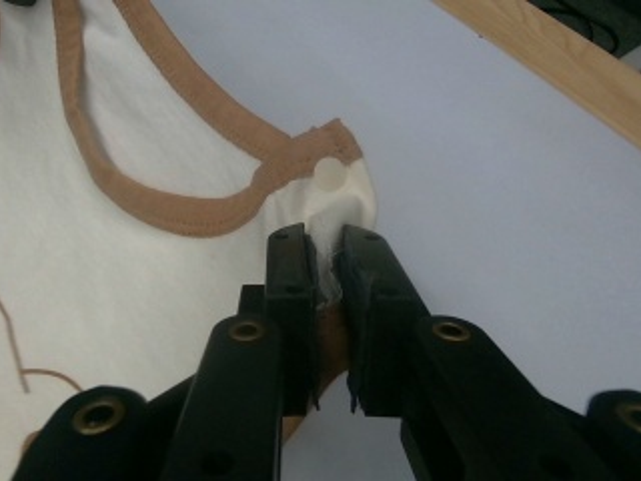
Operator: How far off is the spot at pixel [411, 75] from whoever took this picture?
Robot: About 11 inches.
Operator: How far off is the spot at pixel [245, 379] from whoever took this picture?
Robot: About 2 inches.
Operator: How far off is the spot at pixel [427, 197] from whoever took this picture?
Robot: About 9 inches.
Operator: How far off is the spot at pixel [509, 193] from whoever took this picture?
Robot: About 10 inches.
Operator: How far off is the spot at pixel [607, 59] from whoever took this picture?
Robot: About 14 inches.
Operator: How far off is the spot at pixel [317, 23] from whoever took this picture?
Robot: About 12 inches.
